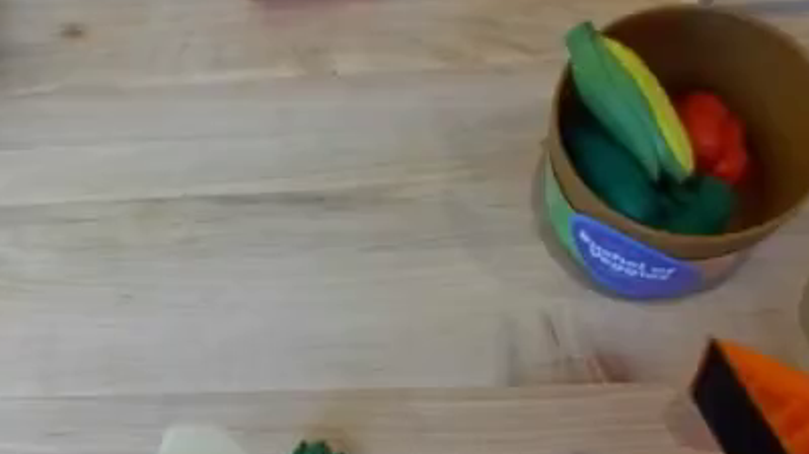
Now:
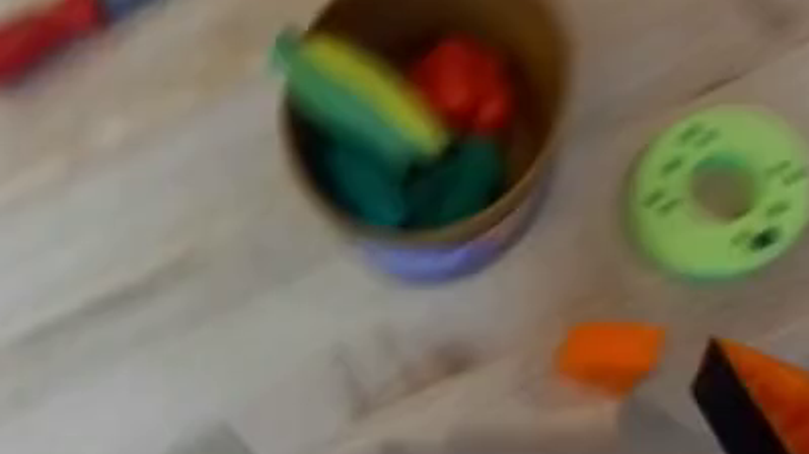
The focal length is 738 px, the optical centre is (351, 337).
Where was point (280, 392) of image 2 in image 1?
[437, 338]
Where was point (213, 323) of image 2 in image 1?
[396, 253]
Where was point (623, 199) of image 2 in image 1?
out of view
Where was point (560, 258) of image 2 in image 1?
[746, 319]
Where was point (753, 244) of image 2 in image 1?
out of view
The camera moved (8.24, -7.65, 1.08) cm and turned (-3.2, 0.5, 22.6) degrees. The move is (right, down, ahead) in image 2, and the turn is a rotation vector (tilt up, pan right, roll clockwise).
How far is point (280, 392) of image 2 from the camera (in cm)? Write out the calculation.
In image 1: (437, 338)
Lens distortion: small
With the camera's turn undone = (437, 338) rotated by (3.2, -0.5, -22.6) degrees = (417, 266)
Parallax in x = 417 − 280 = 137 px
Pixels from centre = 417 − 351 = 66 px
Depth = (focal length × move right − pixels from centre × move ahead) / parallax = (738 × 8.24 − 66 × 1.08) / 137 = (6081.12 − 71.28) / 137 = 6009.84 / 137 = 43.9 cm
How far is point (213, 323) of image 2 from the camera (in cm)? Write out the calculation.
In image 1: (396, 253)
Lens distortion: small
With the camera's turn undone = (396, 253) rotated by (3.2, -0.5, -22.6) degrees = (346, 202)
Parallax in x = 346 − 213 = 133 px
Pixels from centre = 346 − 351 = -5 px
Depth = (focal length × move right − pixels from centre × move ahead) / parallax = (738 × 8.24 − (-5) × 1.08) / 133 = (6081.12 − (-5.4)) / 133 = 6086.52 / 133 = 45.8 cm
